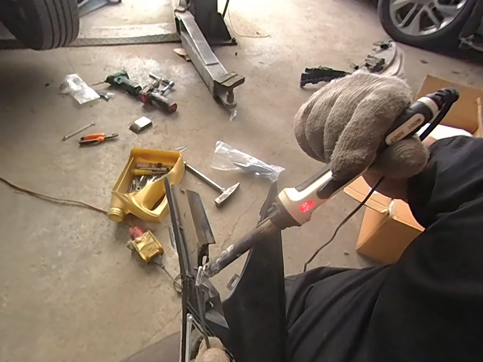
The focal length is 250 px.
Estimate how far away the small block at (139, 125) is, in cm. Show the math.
Edges: (131, 130), (150, 119)
Physical size parallel to the image plane ≈ 10.4 cm
Size in pixels = √((150 - 131)² + (130 - 119)²) = 22 px
Depth = focal length × physical size / size in pixels = 250 × 10.4 / 22 = 118.2 cm
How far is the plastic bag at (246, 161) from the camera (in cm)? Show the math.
Edges: (213, 153), (279, 175)
Physical size parallel to the image plane ≈ 28.3 cm
Size in pixels = √((279 - 213)² + (175 - 153)²) = 70 px
Depth = focal length × physical size / size in pixels = 250 × 28.3 / 70 = 101.1 cm
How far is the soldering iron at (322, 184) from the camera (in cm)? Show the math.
Edges: (197, 272), (459, 94)
Physical size parallel to the image plane ≈ 23.8 cm
Size in pixels = √((459 - 197)² + (272 - 94)²) = 317 px
Depth = focal length × physical size / size in pixels = 250 × 23.8 / 317 = 18.8 cm
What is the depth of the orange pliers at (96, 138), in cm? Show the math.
Edges: (79, 140), (118, 135)
Physical size parallel to the image plane ≈ 17.3 cm
Size in pixels = √((118 - 79)² + (140 - 135)²) = 39 px
Depth = focal length × physical size / size in pixels = 250 × 17.3 / 39 = 110.9 cm
